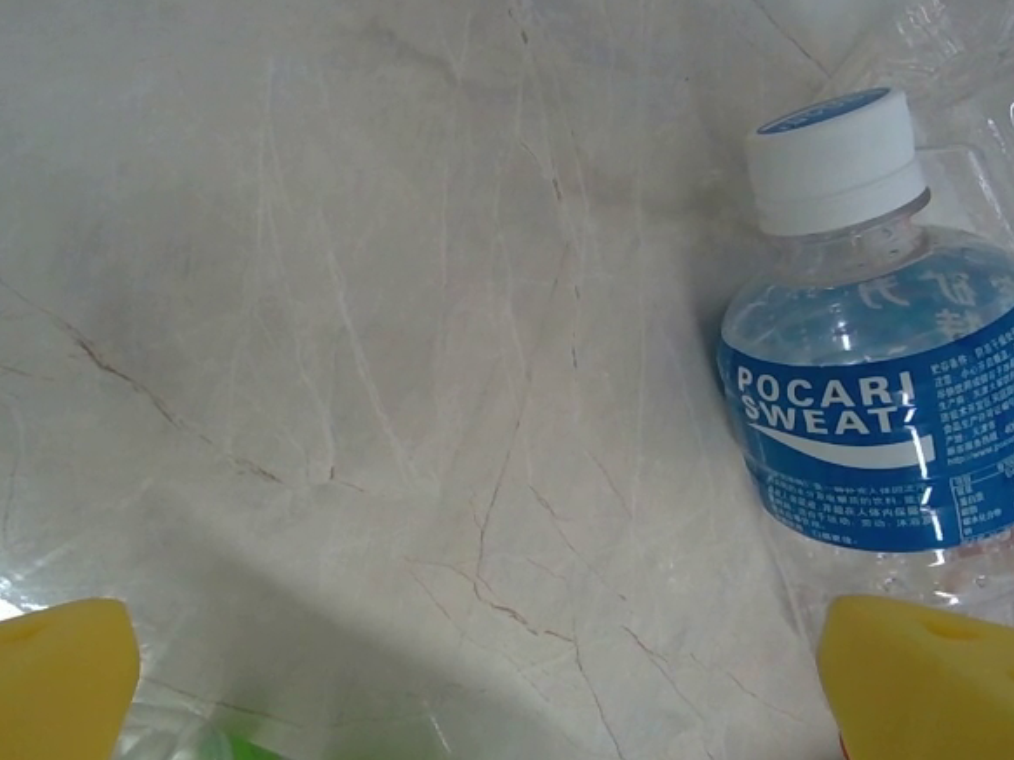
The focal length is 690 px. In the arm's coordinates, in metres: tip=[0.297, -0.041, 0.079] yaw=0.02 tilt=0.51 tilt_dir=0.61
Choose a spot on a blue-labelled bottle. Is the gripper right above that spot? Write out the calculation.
Blue-labelled bottle: at (877, 363)
Spot straight below the gripper: (353, 493)
Error right in the picture ≈ 0.086 m
Error up in the picture ≈ 0.030 m
Picture right, in the arm's axes = (cos(yaw), sin(yaw)) = (cos(0.02), sin(0.02)) = (1.000, 0.020)
Picture up, in the arm's axes = (-sin(yaw), cos(yaw)) = (-0.020, 1.000)
Move = error right × picture right + error up × picture up = 0.086 × (1.000, 0.020) + 0.030 × (-0.020, 1.000) = (0.085, 0.032) m
Target = tip + move = (0.297, -0.041) + (0.085, 0.032) = (0.382, -0.009) m
Length of the move = √(0.085² + 0.032²) = 0.091 m
Lined up (within 0.02 m)? 0.091 ≥ 0.02, so no
